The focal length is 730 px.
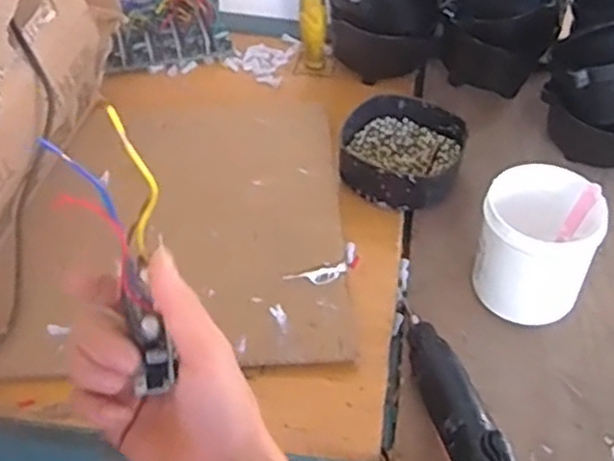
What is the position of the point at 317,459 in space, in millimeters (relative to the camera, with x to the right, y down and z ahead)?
(8, 169, 541)

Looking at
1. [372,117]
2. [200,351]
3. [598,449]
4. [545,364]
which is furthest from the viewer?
[372,117]

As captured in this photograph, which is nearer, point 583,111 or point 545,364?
point 545,364

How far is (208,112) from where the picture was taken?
0.824 meters

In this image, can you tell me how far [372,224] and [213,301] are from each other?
0.573ft

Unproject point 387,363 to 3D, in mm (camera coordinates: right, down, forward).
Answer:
(67, 109, 603)

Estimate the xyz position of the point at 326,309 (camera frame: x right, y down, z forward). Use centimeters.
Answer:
(1.6, 6.6, 61.4)

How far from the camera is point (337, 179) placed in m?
0.739

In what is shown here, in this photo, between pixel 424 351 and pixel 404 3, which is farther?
pixel 404 3

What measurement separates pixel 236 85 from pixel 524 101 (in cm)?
34.3

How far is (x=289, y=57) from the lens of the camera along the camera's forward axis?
0.910m

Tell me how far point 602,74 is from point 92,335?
52.0 centimetres

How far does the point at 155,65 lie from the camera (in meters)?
0.880

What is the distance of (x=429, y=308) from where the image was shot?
65.3 centimetres

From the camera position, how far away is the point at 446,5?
2.500 feet

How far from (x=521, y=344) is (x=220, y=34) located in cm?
53.8

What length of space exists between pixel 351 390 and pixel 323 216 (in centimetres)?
18.3

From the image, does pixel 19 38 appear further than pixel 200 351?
Yes

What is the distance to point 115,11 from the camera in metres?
0.831

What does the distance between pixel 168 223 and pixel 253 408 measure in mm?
319

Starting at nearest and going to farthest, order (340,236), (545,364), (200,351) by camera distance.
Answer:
(200,351)
(545,364)
(340,236)

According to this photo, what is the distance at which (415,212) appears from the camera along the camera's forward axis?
725mm

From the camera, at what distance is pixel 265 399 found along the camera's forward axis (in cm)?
57.6
